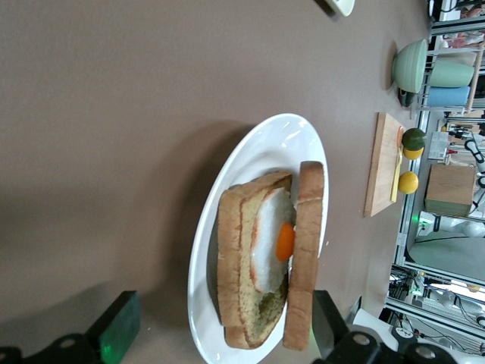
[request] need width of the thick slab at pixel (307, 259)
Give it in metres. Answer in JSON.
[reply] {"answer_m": 0.018}
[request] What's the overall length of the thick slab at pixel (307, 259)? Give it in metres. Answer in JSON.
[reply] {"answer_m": 0.137}
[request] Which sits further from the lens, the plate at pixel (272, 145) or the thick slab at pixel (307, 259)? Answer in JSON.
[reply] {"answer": "plate"}
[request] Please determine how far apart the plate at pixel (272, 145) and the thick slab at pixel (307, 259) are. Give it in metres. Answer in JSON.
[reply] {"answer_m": 0.097}
